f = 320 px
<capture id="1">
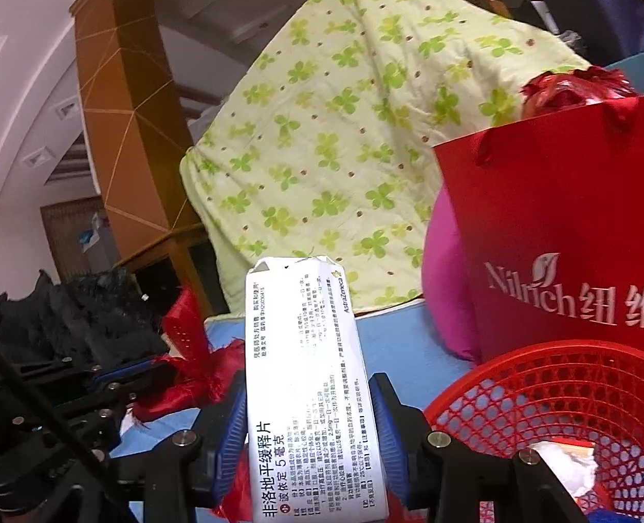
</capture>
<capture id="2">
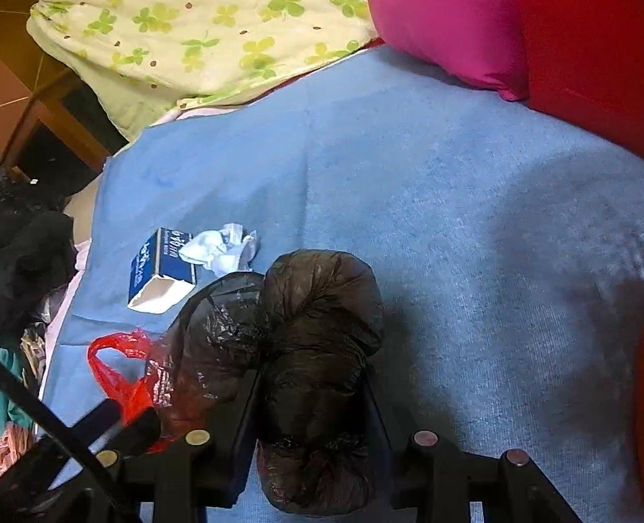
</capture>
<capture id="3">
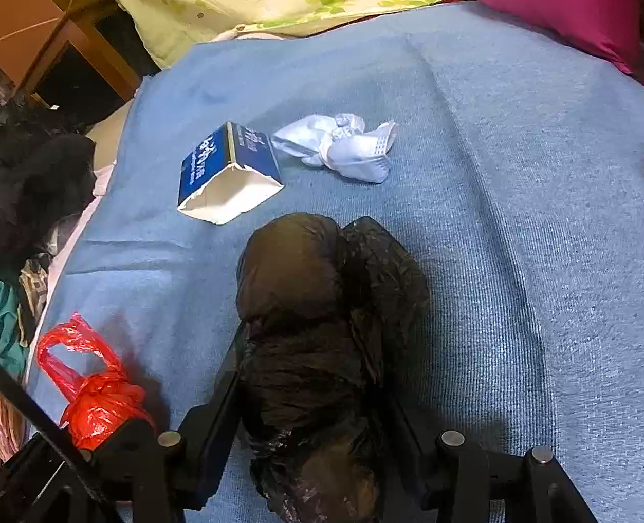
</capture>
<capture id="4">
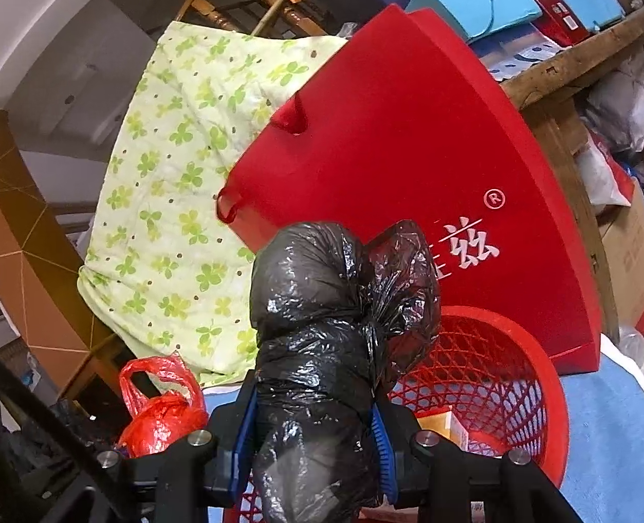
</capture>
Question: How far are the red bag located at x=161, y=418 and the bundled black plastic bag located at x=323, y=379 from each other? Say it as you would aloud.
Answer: twelve centimetres

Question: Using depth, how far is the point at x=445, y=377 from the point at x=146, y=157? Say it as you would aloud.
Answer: one hundred thirty-two centimetres

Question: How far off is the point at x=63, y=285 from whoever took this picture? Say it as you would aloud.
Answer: one hundred seven centimetres

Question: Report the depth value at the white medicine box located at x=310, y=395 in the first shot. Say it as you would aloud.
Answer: ten centimetres

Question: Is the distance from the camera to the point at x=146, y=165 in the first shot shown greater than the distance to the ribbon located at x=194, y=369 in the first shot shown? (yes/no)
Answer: yes

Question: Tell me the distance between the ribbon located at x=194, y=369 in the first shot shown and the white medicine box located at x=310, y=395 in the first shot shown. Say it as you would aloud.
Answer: eleven centimetres

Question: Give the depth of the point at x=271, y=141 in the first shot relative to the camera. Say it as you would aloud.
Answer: one hundred sixteen centimetres

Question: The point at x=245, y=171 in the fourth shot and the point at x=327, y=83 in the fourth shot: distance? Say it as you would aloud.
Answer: ten centimetres

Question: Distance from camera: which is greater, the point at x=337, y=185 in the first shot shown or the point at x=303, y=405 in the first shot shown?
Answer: the point at x=337, y=185 in the first shot shown

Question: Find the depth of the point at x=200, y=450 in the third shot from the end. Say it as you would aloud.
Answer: six centimetres

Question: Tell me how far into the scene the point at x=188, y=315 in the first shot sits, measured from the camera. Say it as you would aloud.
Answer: seventeen centimetres

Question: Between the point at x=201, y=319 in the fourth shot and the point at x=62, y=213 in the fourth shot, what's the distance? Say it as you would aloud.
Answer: three hundred twenty-seven centimetres

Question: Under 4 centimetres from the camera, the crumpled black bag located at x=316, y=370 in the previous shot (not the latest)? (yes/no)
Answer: no

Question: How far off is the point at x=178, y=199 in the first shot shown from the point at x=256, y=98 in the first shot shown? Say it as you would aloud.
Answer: fifty-three centimetres

